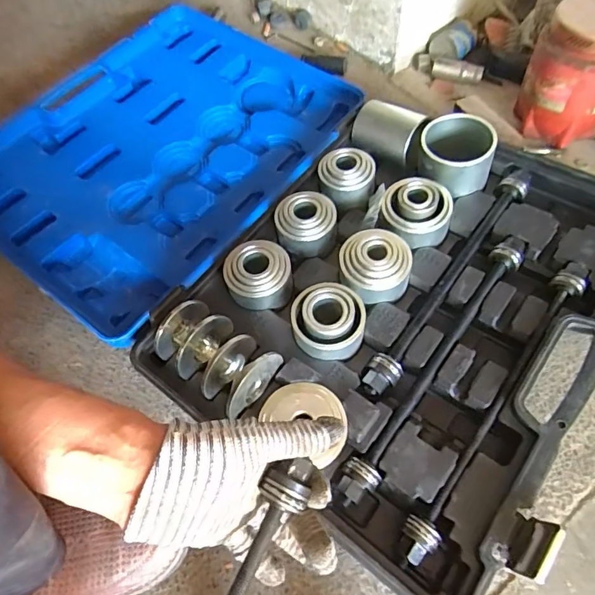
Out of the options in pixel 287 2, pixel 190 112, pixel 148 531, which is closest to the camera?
pixel 148 531

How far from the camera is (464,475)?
0.422 m

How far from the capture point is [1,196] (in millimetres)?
649

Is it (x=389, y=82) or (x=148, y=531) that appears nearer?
(x=148, y=531)

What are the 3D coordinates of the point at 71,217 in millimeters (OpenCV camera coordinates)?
(-301, -106, 627)

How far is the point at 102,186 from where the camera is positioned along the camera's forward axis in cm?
65.1

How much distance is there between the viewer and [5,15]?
98.2 cm

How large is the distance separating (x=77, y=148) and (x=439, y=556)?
688 millimetres

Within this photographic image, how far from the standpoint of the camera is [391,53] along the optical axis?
2.513 feet

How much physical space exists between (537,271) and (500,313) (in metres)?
0.076

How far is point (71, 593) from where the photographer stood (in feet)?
1.279

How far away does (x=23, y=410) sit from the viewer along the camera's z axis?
290 mm

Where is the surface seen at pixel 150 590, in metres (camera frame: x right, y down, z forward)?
(-0.133, 0.267, 0.427)

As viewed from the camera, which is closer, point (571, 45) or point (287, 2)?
point (571, 45)

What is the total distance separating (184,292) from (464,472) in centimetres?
34.3

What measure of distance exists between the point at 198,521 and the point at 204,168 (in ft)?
1.644

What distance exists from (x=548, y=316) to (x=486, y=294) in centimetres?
6.4

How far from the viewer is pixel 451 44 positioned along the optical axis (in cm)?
74.6

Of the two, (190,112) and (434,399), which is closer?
(434,399)

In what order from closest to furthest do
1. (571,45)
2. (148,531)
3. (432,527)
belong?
(148,531), (432,527), (571,45)

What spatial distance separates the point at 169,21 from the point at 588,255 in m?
0.739

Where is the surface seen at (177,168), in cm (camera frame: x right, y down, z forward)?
(-17.3, -18.6, 67.8)

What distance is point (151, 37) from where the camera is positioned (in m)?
0.776
